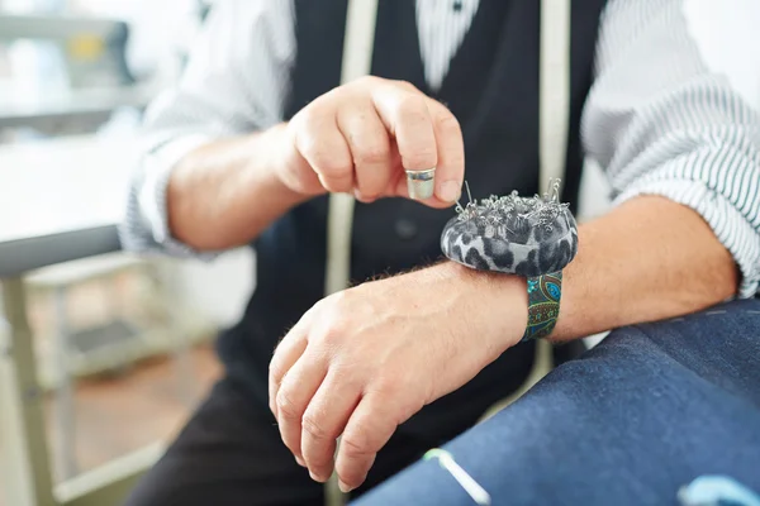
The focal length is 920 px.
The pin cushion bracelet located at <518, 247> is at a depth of 585 mm.
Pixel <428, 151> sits 624 mm from the camera.
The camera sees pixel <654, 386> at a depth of 516 mm.
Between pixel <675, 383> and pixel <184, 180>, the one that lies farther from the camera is pixel <184, 180>.
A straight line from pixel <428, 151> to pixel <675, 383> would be 222 mm long.
